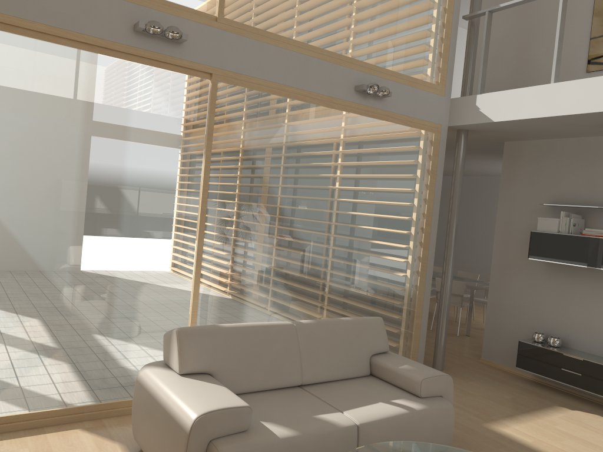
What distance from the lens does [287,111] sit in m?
4.50

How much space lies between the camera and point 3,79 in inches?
131

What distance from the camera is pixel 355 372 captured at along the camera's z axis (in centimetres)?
392

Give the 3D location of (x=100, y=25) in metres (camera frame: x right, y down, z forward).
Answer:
(-1.38, -1.38, 3.59)

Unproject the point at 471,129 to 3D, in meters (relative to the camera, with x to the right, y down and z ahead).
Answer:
(1.86, -1.06, 5.69)

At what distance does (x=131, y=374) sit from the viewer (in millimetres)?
3941

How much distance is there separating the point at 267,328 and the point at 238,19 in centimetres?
244

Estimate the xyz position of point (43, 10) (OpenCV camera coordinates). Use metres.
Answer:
(-1.67, -1.40, 3.39)

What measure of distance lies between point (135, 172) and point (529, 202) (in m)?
4.42

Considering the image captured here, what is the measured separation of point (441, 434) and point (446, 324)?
2.38m

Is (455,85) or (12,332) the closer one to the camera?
(12,332)

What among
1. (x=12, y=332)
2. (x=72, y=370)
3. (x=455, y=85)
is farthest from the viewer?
(x=455, y=85)

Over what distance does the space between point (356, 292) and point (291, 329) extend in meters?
1.53

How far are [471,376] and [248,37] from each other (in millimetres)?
4206

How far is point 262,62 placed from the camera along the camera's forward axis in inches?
170

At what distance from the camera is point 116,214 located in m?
3.78

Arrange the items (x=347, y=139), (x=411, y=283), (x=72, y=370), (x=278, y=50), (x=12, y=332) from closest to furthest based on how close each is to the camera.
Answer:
(x=12, y=332), (x=72, y=370), (x=278, y=50), (x=347, y=139), (x=411, y=283)

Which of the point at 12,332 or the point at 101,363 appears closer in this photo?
the point at 12,332

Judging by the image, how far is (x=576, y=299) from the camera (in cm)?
551

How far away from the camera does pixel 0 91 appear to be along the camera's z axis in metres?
3.31

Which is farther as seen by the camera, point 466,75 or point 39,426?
point 466,75

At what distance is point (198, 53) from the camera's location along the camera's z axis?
13.1ft

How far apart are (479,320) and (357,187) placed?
5.31m
